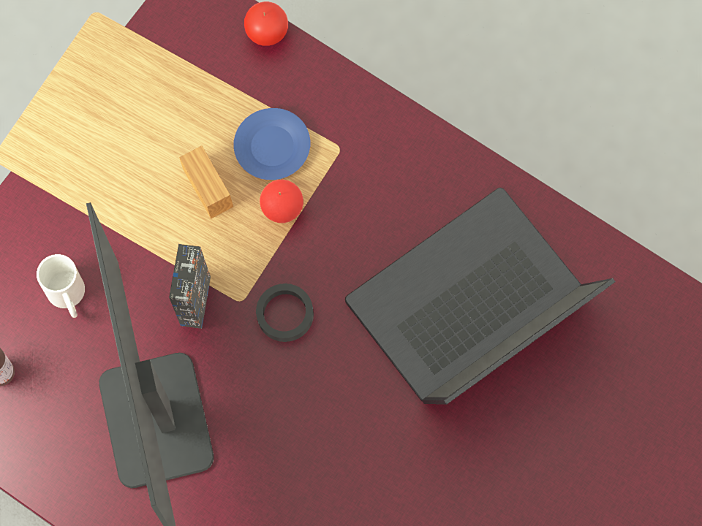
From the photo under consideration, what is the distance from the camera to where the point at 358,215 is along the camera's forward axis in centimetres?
404.3

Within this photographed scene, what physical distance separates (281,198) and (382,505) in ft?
1.881

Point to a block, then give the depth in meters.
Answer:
(206,182), 4.004 meters

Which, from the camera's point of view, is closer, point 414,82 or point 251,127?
point 251,127

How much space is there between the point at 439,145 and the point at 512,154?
2.720ft

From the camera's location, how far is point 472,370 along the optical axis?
3833 millimetres

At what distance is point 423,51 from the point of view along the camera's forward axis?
16.300ft

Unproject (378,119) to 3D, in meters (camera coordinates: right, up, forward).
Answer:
(0.050, 0.263, 4.099)

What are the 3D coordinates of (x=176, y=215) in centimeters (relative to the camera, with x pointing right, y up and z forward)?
(-31.6, 8.5, 405.7)

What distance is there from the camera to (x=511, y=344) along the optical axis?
3815 mm

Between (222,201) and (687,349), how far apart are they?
2.836 ft

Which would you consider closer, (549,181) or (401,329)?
(401,329)

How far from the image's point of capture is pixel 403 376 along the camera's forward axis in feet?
12.915

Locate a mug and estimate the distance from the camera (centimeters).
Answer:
[61, 282], 402.4 centimeters

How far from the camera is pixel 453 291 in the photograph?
397.8 cm

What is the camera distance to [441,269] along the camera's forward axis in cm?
399.2

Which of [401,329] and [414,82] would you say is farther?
[414,82]

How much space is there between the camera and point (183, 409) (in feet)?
12.911

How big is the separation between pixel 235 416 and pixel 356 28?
52.61 inches
